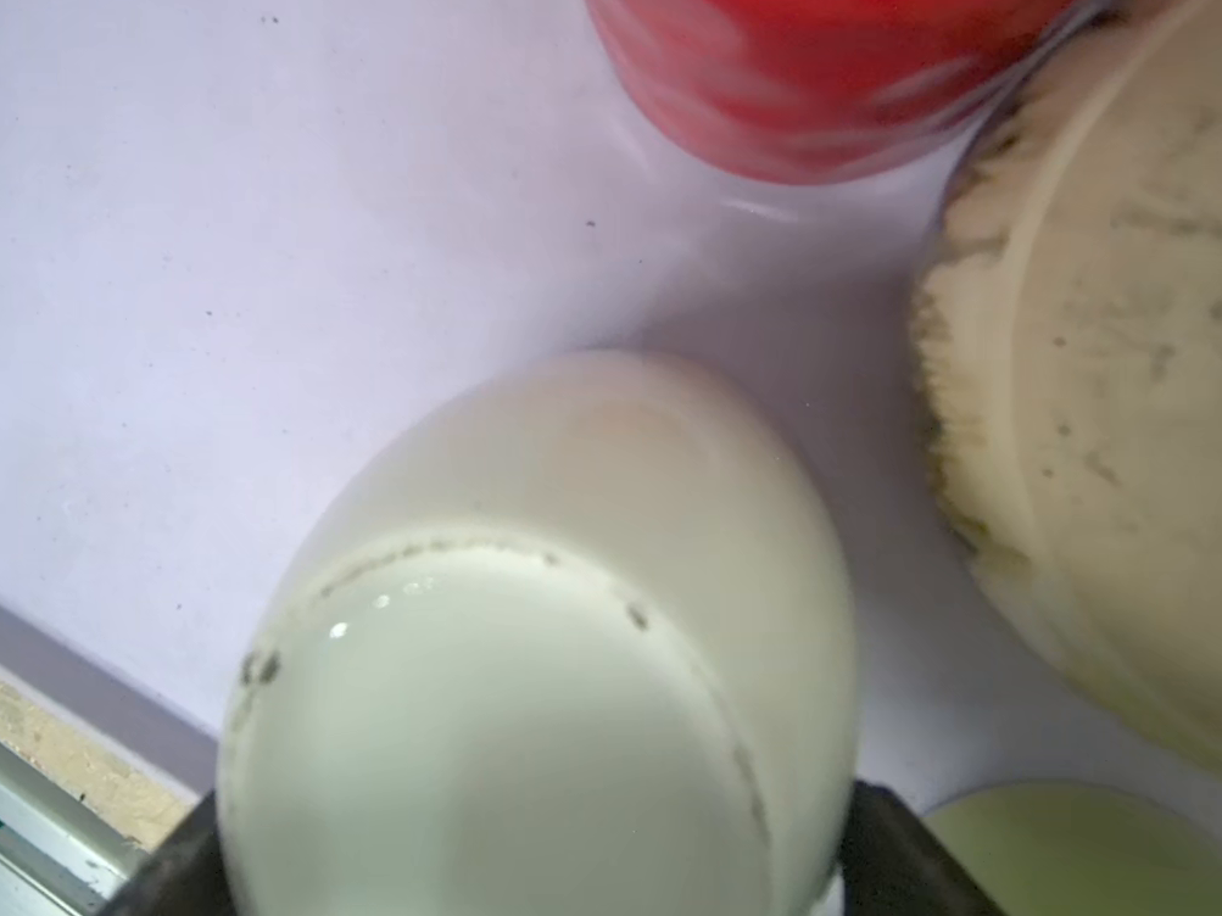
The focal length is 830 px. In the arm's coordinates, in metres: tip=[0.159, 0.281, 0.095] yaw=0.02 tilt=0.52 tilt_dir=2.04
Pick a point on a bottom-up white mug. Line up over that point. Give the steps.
Bottom-up white mug: at (535, 545)
Going straight down, the gripper lands at: (541, 848)
Gap right in the image ~ 0.005 m
Gap up in the image ~ 0.037 m
Image right, in the arm's axes = (cos(yaw), sin(yaw)) = (cos(0.02), sin(0.02)) = (1.000, 0.020)
Image up, in the arm's axes = (-sin(yaw), cos(yaw)) = (-0.020, 1.000)
Move = gap right * image right + gap up * image up = 0.005 * (1.000, 0.020) + 0.037 * (-0.020, 1.000) = (0.004, 0.037) m
New position = tip + move = (0.159, 0.281) + (0.004, 0.037) = (0.163, 0.318) m
Distance to move = sqrt(0.004**2 + 0.037**2) = 0.037 m
Lined up before moving (within 0.02 m)? 0.037 >= 0.02, so no
